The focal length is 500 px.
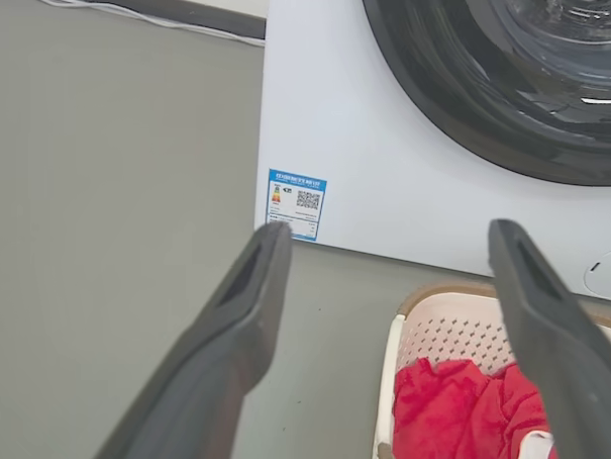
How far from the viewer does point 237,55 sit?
39.20 inches

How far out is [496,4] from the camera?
0.42m

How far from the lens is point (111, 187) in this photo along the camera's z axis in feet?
2.33

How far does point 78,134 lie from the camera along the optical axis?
0.77 m

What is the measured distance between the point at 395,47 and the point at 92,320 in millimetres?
427

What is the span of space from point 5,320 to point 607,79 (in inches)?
25.98

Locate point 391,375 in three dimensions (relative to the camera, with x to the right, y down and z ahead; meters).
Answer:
(0.070, 0.120, 0.409)

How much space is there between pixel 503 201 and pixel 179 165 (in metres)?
0.47

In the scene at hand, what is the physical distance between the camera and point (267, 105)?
21.68 inches

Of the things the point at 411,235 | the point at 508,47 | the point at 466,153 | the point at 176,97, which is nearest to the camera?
the point at 508,47

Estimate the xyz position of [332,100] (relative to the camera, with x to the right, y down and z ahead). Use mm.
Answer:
(28, -137, 521)

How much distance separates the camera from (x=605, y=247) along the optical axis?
577 mm

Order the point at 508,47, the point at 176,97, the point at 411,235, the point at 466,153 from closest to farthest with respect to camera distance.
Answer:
the point at 508,47 < the point at 466,153 < the point at 411,235 < the point at 176,97

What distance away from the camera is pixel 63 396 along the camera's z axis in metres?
0.52

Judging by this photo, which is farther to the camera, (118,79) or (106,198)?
(118,79)

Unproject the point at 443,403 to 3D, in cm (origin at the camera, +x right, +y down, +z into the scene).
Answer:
(14.5, 18.5, 51.8)

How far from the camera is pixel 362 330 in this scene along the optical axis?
615mm

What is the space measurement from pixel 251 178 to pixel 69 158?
0.800 ft

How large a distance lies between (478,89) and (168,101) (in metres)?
0.57

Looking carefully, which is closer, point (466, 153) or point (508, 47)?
point (508, 47)

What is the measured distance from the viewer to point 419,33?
433 millimetres

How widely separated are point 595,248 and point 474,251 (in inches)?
6.11

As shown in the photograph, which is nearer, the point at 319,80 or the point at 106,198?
the point at 319,80
